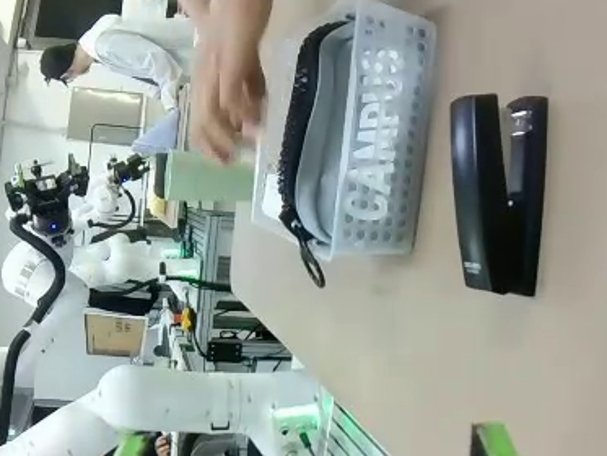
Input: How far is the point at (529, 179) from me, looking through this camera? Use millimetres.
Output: Close to 328 millimetres.
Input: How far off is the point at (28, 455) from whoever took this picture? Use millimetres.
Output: About 864 millimetres.
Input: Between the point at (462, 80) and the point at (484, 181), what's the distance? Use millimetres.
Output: Roughly 133 millimetres in a straight line.
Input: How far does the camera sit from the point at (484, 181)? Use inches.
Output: Somewhere near 12.6 inches.
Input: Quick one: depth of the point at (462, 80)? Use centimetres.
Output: 42.2 centimetres or so.
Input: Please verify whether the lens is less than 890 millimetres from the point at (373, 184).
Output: Yes
